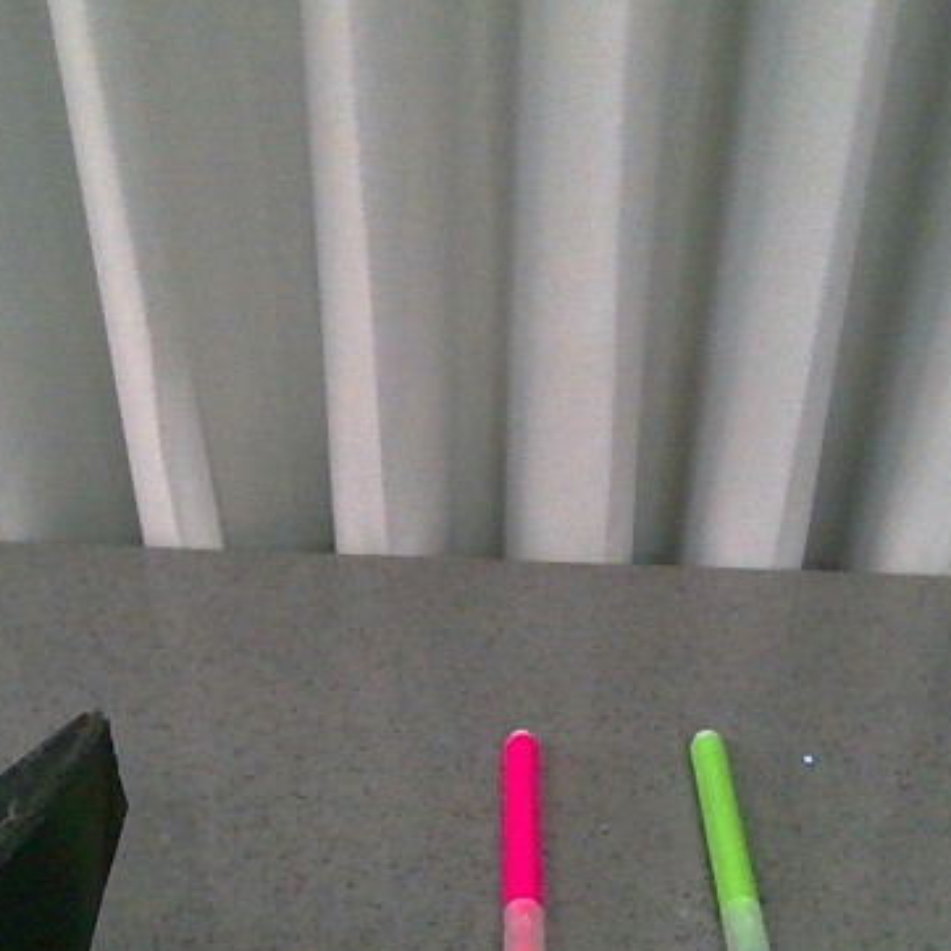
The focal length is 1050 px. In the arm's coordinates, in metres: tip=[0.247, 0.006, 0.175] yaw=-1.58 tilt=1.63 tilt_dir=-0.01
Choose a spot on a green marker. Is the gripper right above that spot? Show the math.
Green marker: pixel (726, 841)
Going straight down, the gripper lands: below the picture
Offset right in the picture ≈ 0.101 m
Offset up in the picture ≈ 0.245 m
Picture right, in the arm's axes = (cos(yaw), sin(yaw)) = (cos(-1.58), sin(-1.58)) = (-0.009, -1.000)
Picture up, in the arm's axes = (-sin(yaw), cos(yaw)) = (1.000, -0.009)
Move = offset right × picture right + offset up × picture up = 0.101 × (-0.009, -1.000) + 0.245 × (1.000, -0.009) = (0.244, -0.103) m
Goal = tip + move = (0.247, 0.006) + (0.244, -0.103) = (0.491, -0.097) m
Length of the move = √(0.244² + (-0.103)²) = 0.265 m
Lined up (within 0.02 m)? 0.265 ≥ 0.02, so no
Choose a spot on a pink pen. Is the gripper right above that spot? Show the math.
Pink pen: pixel (524, 810)
Going straight down, the gripper lands: below the picture
Offset right in the picture ≈ 0.019 m
Offset up in the picture ≈ 0.264 m
Picture right, in the arm's axes = (cos(yaw), sin(yaw)) = (cos(-1.58), sin(-1.58)) = (-0.009, -1.000)
Picture up, in the arm's axes = (-sin(yaw), cos(yaw)) = (1.000, -0.009)
Move = offset right × picture right + offset up × picture up = 0.019 × (-0.009, -1.000) + 0.264 × (1.000, -0.009) = (0.264, -0.021) m
Goal = tip + move = (0.247, 0.006) + (0.264, -0.021) = (0.511, -0.015) m
Length of the move = √(0.264² + (-0.021)²) = 0.265 m
Lined up (within 0.02 m)? 0.265 ≥ 0.02, so no
